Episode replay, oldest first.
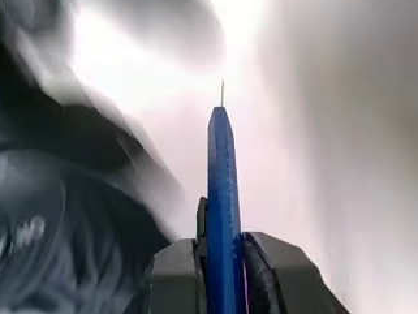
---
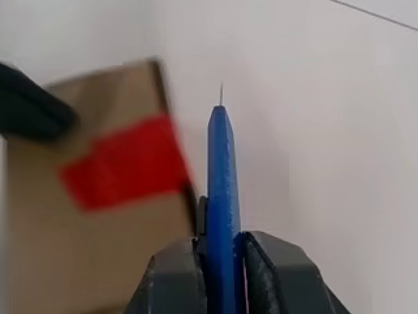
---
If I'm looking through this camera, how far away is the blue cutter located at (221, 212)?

9.5 cm

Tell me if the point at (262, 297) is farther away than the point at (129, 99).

No

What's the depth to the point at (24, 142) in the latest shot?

25.4 cm

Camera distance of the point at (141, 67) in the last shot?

27.7 cm

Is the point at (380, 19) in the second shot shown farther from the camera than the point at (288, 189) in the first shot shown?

Yes

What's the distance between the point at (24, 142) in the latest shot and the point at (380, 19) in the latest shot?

26.1 cm

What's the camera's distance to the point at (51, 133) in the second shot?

24.4 cm

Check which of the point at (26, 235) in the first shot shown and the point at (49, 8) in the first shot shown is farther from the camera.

The point at (26, 235) in the first shot shown

